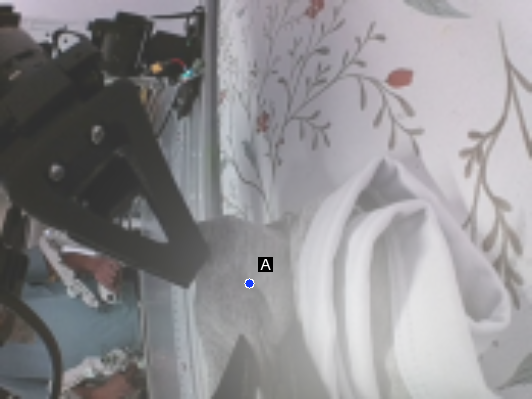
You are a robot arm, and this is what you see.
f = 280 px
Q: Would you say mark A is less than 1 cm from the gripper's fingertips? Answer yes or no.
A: no
